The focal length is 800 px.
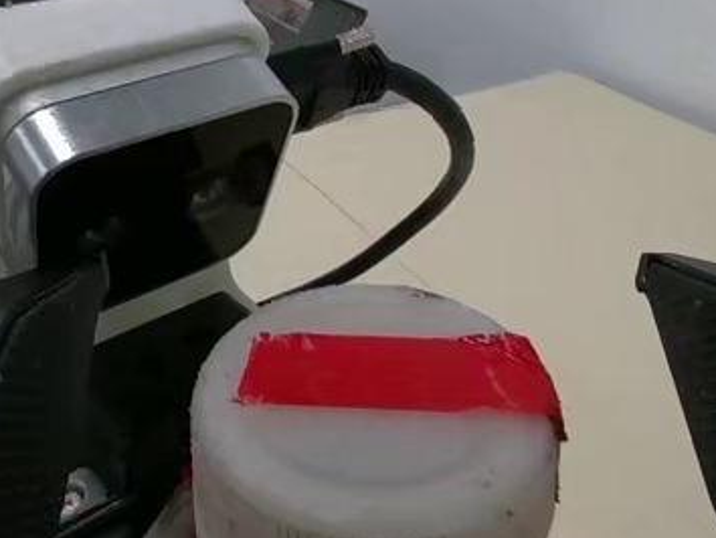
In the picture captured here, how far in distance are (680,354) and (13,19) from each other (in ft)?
0.304

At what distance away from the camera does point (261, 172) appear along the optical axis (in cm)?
12.1

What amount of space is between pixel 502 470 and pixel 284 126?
2.38 inches

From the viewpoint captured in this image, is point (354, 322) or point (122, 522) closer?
point (354, 322)

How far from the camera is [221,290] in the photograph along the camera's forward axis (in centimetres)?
14.6

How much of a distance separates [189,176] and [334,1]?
31.13 inches

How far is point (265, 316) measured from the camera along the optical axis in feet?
0.313

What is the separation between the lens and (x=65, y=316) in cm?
8.2

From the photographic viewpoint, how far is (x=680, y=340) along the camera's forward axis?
0.314 feet

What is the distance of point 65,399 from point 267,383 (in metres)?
0.021

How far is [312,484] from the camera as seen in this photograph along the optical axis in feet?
0.248

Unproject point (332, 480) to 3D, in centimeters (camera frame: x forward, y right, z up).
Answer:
(7.5, -0.2, -1.9)

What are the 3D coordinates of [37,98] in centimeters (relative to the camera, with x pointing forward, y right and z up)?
(9.6, -4.0, 2.1)

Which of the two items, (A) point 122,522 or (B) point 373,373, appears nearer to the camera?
(B) point 373,373

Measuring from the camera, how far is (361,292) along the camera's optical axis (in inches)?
3.81

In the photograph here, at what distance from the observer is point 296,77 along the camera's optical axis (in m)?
0.130

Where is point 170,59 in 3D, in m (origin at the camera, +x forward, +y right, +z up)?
(0.106, -0.026, 0.029)

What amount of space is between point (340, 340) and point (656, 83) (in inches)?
30.38

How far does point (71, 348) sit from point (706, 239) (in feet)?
1.849

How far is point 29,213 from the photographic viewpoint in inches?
3.80
